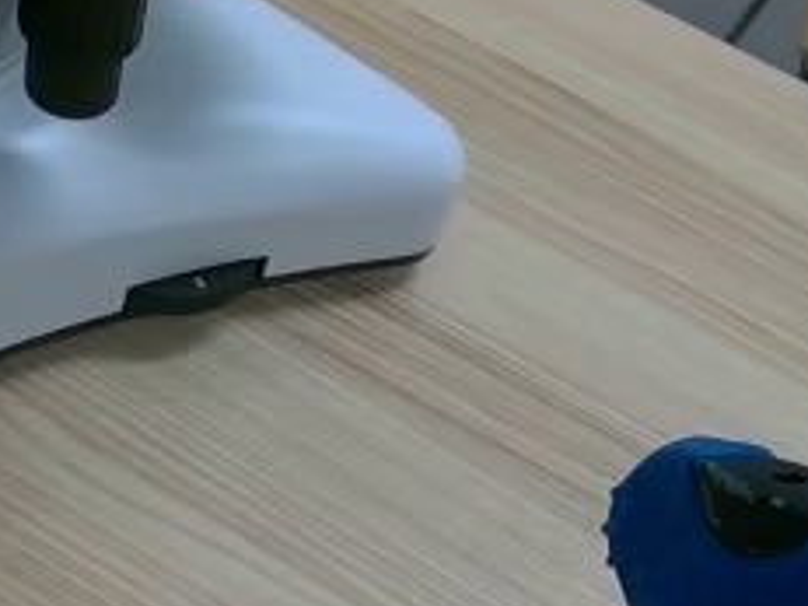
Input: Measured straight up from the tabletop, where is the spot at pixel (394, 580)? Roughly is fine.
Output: 0 mm
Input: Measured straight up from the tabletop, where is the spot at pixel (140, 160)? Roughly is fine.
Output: 52 mm
